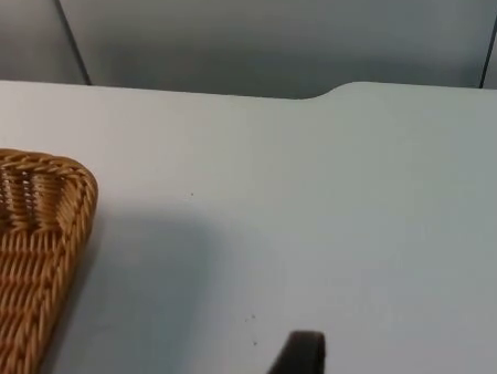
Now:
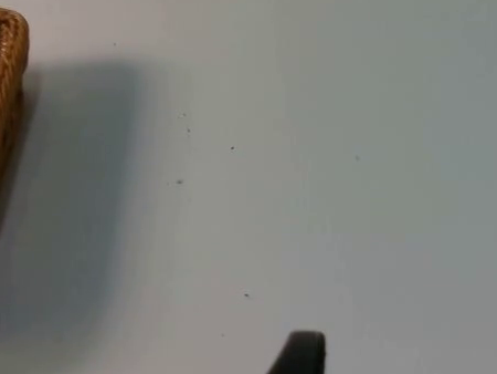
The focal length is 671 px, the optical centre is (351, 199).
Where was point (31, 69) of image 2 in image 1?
[96, 218]
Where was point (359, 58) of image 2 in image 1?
[462, 283]
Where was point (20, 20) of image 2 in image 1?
[89, 182]
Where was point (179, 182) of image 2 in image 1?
out of view
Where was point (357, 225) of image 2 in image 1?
out of view
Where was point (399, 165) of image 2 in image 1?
out of view
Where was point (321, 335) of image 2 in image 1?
on the gripper
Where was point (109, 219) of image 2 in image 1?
out of view
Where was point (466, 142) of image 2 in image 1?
out of view
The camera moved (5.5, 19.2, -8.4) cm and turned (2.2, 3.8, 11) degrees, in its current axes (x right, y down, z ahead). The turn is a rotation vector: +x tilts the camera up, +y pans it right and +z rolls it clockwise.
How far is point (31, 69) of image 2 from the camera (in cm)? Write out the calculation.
Match in image 1: (96, 218)
Lens distortion: small
Without the rotation = (96, 218) rotated by (-2.2, -3.8, -11) degrees = (54, 299)
Shift in y = 299 − 69 = 230 px
Pixels from centre = 299 − 199 = 100 px
Depth = (focal length × move down − pixels from centre × move ahead) / shift = (671 × 19.2 − 100 × (-8.4)) / 230 = (12883.2 − (-840)) / 230 = 13723.2 / 230 = 59.7 cm
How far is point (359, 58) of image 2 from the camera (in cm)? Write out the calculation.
Match in image 1: (462, 283)
Lens distortion: small
Without the rotation = (462, 283) rotated by (-2.2, -3.8, -11) degrees = (434, 290)
Shift in y = 290 − 58 = 232 px
Pixels from centre = 290 − 199 = 91 px
Depth = (focal length × move down − pixels from centre × move ahead) / shift = (671 × 19.2 − 91 × (-8.4)) / 232 = (12883.2 − (-764.4)) / 232 = 13647.6 / 232 = 58.8 cm
